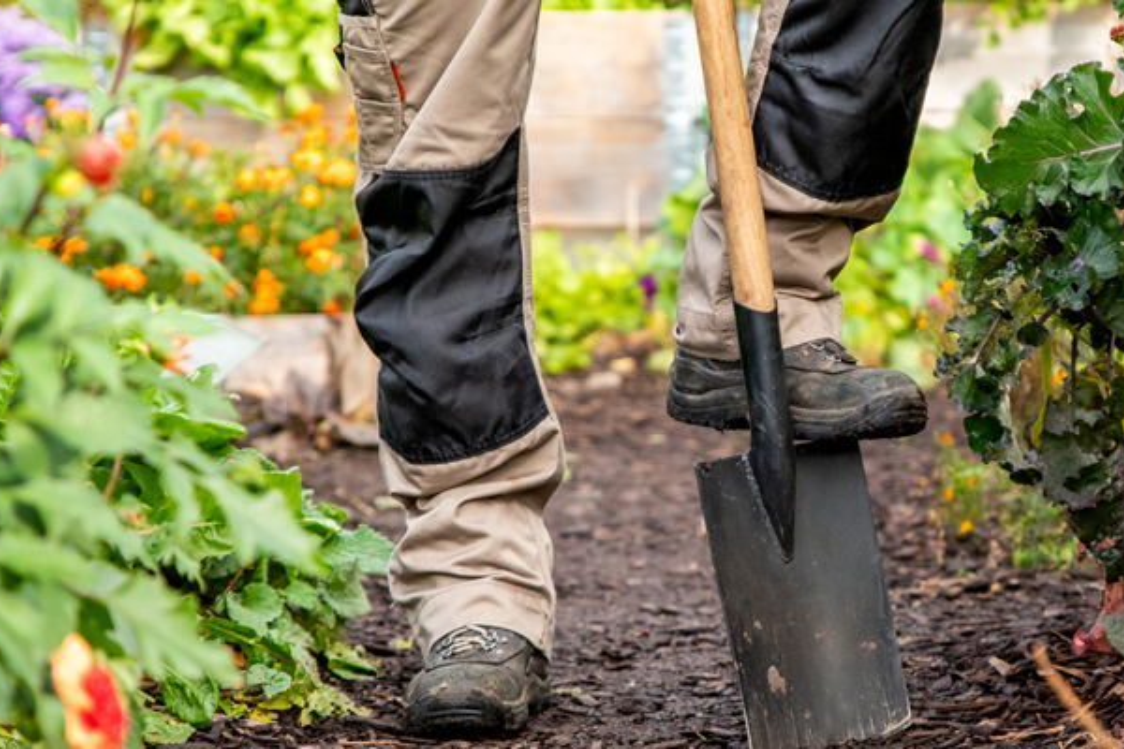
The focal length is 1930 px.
Input: If you stretched a string from the boot sole located at (x=810, y=422) straight to the large green leaf located at (x=1063, y=143), how long would it be in m? Return JSON.
Output: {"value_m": 0.42}
Input: Distance of the hiking boot located at (x=810, y=394) from the lens in m? Return JSON.
Output: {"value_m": 2.13}
Input: how far is the hiking boot located at (x=810, y=394) from the spot at pixel (x=461, y=220) in real life
Use m. Return JSON.
Output: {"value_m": 0.45}
Input: What's the depth to the large green leaf located at (x=1063, y=143) in m? Return JSON.
Output: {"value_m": 1.93}
Input: The spot at pixel (x=463, y=302) to the spot at pixel (x=849, y=36), how far in m? Return JSON.
Output: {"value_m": 0.53}
Input: Distance of the boot sole located at (x=810, y=422) from the lens in m? Return JSON.
Output: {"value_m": 2.11}
